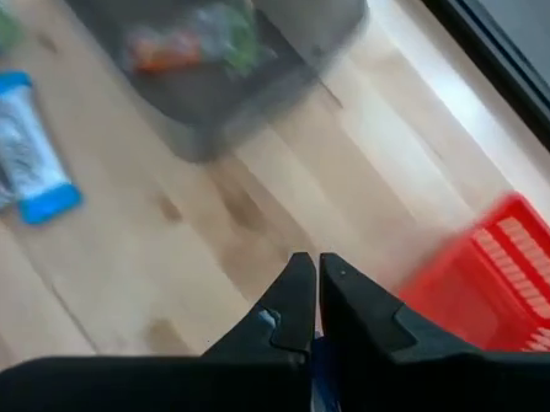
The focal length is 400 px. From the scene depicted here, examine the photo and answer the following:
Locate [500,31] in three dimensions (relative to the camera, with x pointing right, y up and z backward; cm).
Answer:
(19.2, 14.9, -33.3)

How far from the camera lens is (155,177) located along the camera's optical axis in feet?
0.869

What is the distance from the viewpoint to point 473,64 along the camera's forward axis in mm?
333

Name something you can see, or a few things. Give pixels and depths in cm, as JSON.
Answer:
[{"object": "red slotted basket", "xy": [522, 283], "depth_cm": 27.7}]

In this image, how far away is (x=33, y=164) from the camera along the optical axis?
24.0cm

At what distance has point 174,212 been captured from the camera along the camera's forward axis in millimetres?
261

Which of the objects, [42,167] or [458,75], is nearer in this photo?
[42,167]

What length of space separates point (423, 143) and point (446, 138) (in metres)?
0.021

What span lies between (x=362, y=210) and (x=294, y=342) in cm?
23.2

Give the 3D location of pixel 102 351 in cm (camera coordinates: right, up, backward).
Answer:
(-10.0, -8.4, -23.5)

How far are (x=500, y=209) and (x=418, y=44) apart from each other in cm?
16.2

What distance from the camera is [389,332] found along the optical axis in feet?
0.211

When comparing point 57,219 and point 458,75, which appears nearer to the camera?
point 57,219

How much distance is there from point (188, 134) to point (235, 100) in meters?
0.042

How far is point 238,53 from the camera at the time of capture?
0.283 m

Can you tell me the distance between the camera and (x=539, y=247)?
250mm

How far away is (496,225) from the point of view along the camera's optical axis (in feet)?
0.872

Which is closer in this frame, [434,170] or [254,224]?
[254,224]
